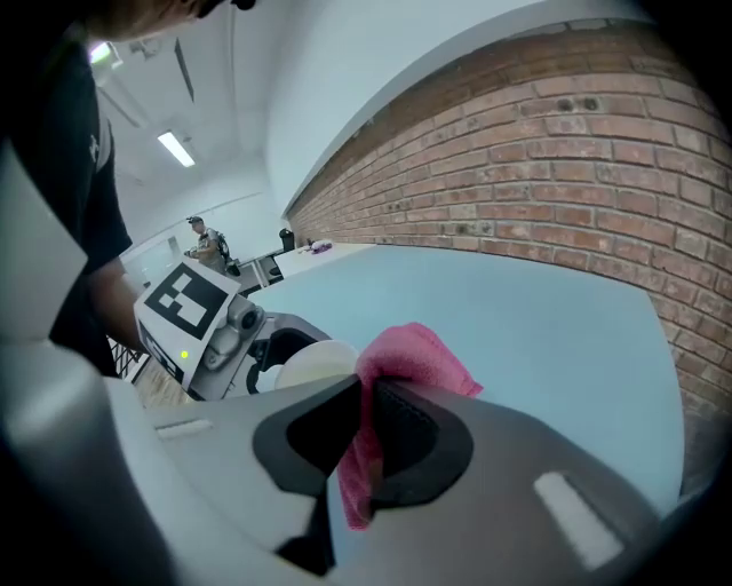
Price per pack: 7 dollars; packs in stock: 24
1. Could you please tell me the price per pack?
7 dollars
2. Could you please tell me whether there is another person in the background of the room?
Yes, a person is standing in the background.
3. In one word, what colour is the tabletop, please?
Blue
4. Range to the surface at [244, 155] in metres?
~2.68 metres
5. Depth of the spot seen at [414, 356] from the viewer in metres?
~0.10 metres
6. Which is nearer to us in this shot, the surface at [264, 168] or the surface at [361, 371]?
the surface at [361, 371]
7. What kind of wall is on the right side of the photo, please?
A brick wall
8. Could you estimate how far the surface at [285, 239] is from the camera in metres?
~3.10 metres
